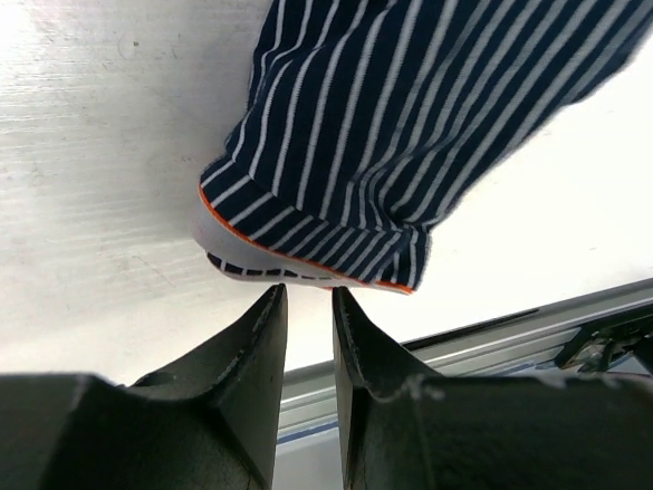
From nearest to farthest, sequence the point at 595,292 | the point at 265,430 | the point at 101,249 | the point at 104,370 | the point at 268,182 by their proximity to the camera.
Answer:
1. the point at 265,430
2. the point at 268,182
3. the point at 101,249
4. the point at 104,370
5. the point at 595,292

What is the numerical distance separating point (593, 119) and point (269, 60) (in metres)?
0.144

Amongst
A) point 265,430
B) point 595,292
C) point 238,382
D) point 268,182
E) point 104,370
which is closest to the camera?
point 238,382

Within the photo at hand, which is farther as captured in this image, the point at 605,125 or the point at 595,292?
the point at 595,292

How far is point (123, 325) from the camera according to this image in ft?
0.583

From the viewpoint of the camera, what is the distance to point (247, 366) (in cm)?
8.1

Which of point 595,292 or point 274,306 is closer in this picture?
point 274,306

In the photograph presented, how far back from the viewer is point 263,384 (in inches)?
3.67

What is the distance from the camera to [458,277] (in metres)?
0.238

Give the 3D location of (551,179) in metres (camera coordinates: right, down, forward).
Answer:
(0.104, -0.030, 0.201)

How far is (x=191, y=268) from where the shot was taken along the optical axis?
16.7cm

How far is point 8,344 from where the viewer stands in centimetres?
16.4

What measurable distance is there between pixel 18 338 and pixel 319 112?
146 mm

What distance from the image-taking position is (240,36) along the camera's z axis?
0.368 ft

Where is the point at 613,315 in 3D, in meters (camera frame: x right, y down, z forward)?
(0.239, 0.059, 0.363)

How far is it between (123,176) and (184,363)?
0.236 ft

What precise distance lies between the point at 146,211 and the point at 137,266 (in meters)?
0.026

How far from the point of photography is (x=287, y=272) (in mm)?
153

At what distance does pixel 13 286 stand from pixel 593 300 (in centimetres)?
36.8

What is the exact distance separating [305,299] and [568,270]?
179 millimetres

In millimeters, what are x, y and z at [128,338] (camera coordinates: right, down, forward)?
(-84, 40, 185)

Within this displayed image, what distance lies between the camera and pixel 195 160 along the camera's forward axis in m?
0.134
